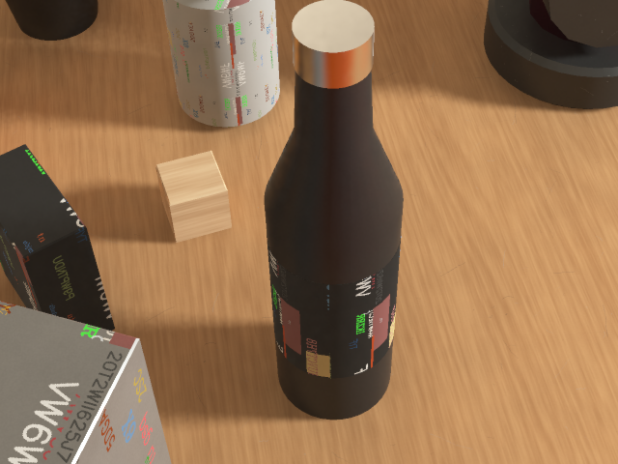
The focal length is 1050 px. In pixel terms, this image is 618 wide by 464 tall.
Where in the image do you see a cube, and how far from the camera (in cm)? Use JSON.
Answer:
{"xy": [194, 196], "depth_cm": 59.4}

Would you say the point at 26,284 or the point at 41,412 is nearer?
the point at 41,412

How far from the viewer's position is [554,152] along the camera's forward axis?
657 mm

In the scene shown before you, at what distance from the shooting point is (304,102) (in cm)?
39.7

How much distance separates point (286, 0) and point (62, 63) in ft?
0.545

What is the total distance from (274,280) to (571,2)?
0.273 meters

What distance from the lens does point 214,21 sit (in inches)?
23.80

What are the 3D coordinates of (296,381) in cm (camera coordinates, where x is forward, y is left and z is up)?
(52.3, 0.6, -7.4)

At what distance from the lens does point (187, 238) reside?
24.25 inches

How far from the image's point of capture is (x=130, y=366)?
0.354 m

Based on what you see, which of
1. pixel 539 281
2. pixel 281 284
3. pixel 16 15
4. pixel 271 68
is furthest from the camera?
pixel 16 15

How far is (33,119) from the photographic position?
686mm

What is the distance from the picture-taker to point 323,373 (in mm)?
506

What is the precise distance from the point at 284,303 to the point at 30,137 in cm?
27.4

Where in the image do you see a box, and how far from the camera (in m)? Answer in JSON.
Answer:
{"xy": [47, 245], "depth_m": 0.504}

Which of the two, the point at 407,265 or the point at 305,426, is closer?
the point at 305,426

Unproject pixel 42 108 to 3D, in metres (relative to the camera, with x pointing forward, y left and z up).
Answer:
(0.692, 0.176, 0.081)

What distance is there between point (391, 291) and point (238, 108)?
223 millimetres

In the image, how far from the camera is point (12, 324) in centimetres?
36.0
